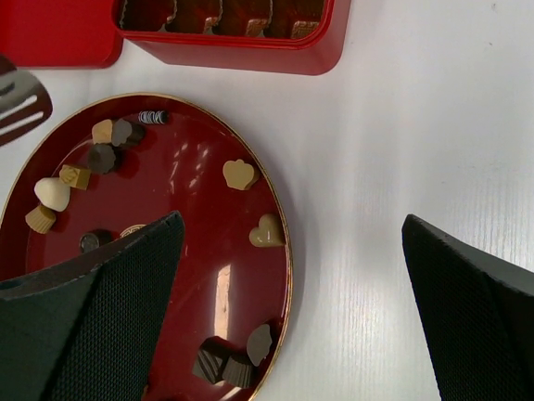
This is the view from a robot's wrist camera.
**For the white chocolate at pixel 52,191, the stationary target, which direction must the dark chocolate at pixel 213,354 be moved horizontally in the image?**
left

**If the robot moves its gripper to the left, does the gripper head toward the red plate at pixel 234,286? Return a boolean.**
true

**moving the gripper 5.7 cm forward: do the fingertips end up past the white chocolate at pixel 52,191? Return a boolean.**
false

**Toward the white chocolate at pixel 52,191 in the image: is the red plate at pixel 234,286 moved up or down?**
up

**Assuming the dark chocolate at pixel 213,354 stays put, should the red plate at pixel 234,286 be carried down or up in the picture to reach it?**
down

